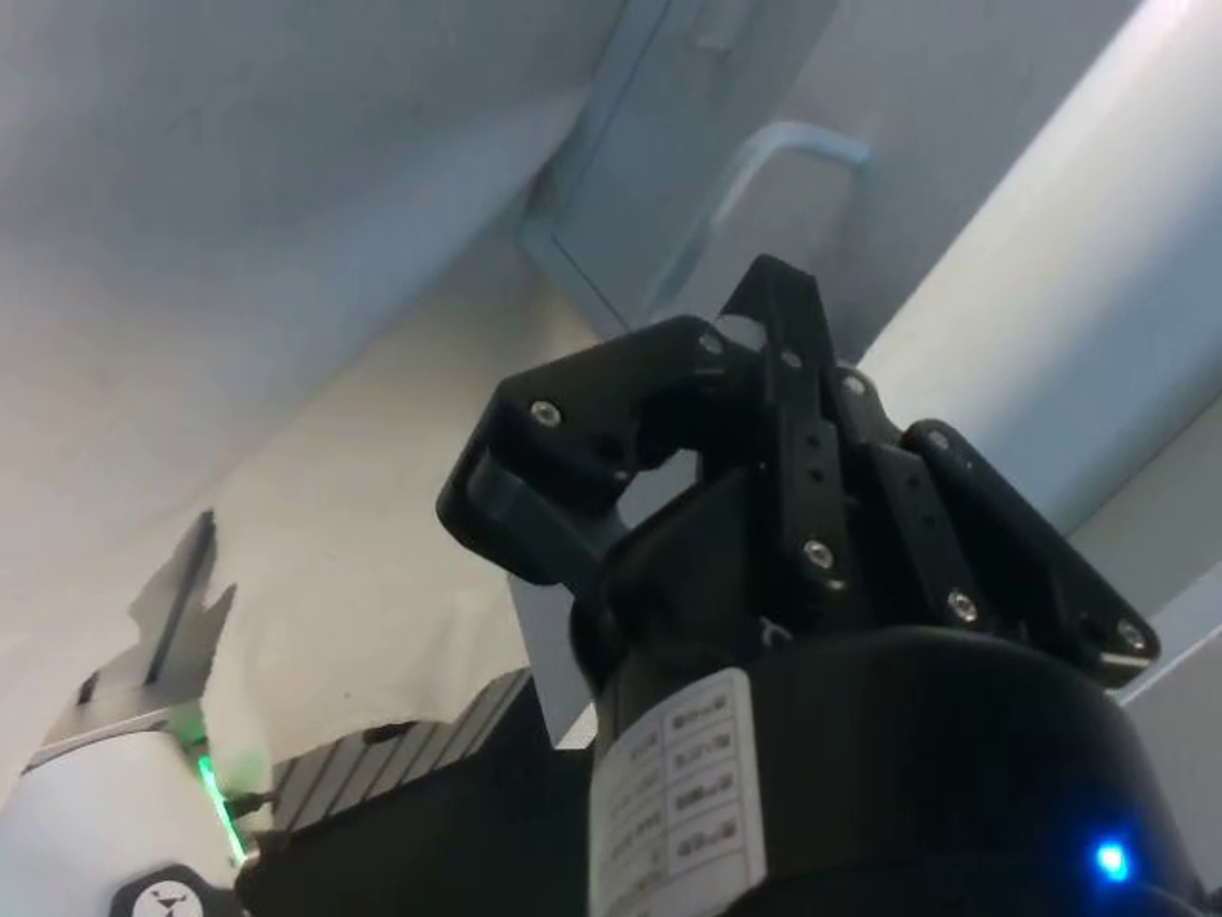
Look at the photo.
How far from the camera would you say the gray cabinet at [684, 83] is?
487 mm
